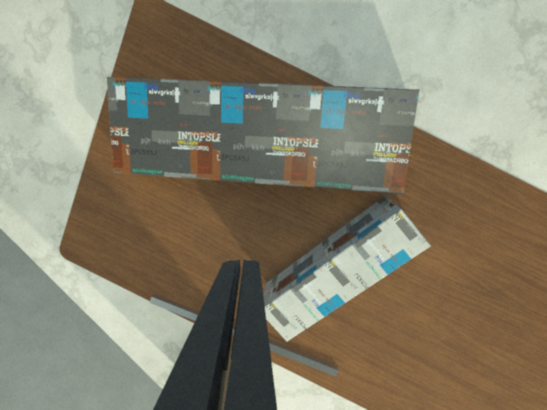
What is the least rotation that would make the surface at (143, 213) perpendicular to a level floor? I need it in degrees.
90
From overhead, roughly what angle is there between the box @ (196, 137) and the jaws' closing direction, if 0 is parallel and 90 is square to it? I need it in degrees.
3
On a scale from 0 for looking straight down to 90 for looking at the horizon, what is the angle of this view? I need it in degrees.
15
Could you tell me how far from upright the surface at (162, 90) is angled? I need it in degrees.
90
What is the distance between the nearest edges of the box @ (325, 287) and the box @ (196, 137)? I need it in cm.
0.8
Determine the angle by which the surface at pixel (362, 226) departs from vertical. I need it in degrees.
0
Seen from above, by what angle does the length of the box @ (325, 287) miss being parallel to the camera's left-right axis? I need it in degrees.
41
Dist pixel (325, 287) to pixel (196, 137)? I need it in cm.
16.7
